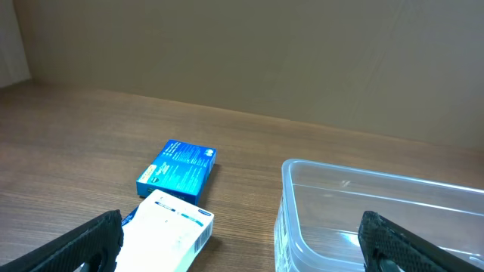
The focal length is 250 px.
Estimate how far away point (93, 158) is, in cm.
39.2
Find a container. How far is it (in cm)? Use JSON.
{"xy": [330, 192], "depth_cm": 29.9}
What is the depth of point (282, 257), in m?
0.238
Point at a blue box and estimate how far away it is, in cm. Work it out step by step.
Pixel: (178, 170)
Endpoints: (149, 166), (207, 178)
Span in the image = √((207 − 149)² + (178 − 166)²) = 59 px
Actual span ≈ 8.4 cm
Distance from the camera = focal length × actual span / span in the image = 250 × 8.4 / 59 = 35.6 cm
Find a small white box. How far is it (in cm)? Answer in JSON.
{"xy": [167, 226], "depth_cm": 24.6}
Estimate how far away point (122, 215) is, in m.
0.305
